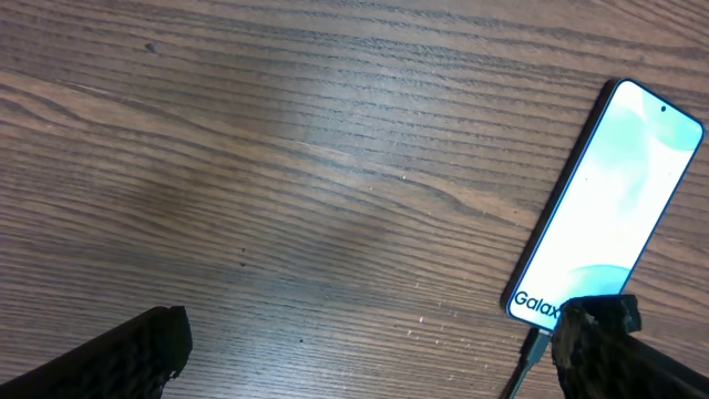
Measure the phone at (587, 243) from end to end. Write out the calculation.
Physical span ≈ 15.7 cm
Edges: (545, 328), (660, 97)
Span in the image = √((660 - 545)² + (328 - 97)²) = 258 px
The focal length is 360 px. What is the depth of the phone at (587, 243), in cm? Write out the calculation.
Depth = focal length × physical span / span in the image = 360 × 15.7 / 258 = 21.9 cm
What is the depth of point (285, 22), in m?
0.176
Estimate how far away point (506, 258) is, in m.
0.223
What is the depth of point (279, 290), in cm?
20.0
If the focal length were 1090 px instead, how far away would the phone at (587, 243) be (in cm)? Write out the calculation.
Depth = focal length × physical span / span in the image = 1090 × 15.7 / 258 = 66.3 cm
